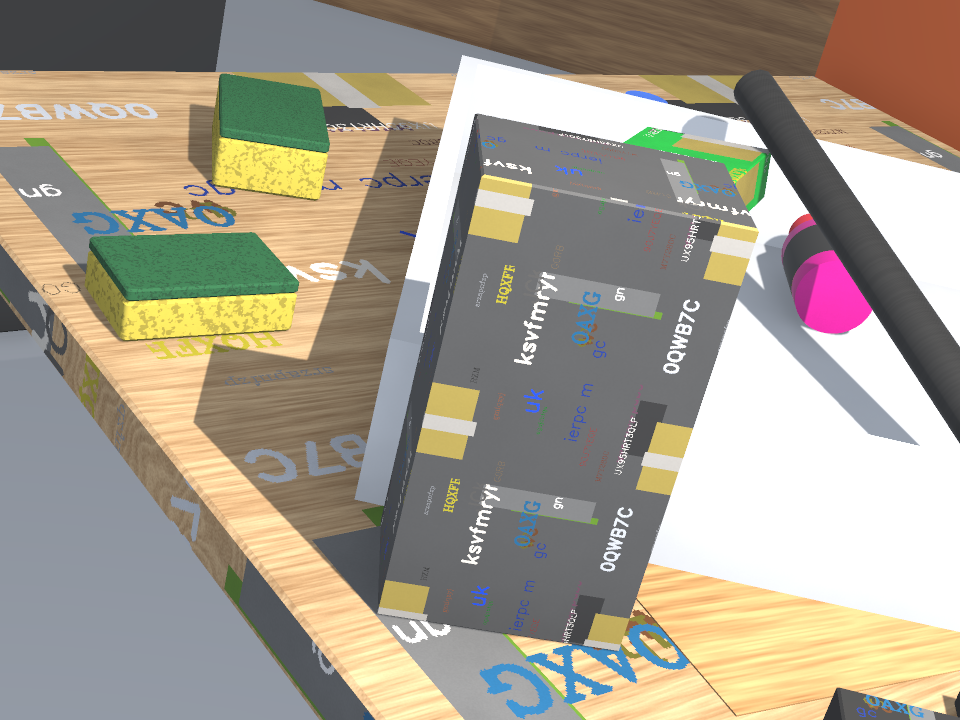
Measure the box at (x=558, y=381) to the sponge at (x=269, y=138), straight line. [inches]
15.6 inches

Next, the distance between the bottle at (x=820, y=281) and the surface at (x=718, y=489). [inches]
11.1 inches

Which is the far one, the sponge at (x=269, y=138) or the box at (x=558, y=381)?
The sponge

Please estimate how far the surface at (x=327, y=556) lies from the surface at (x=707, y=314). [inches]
7.0 inches

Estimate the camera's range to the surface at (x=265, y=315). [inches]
28.0 inches

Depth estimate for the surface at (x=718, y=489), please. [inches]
23.5 inches

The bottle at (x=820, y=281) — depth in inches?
33.3 inches

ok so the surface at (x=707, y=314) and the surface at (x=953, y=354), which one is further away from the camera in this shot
The surface at (x=953, y=354)

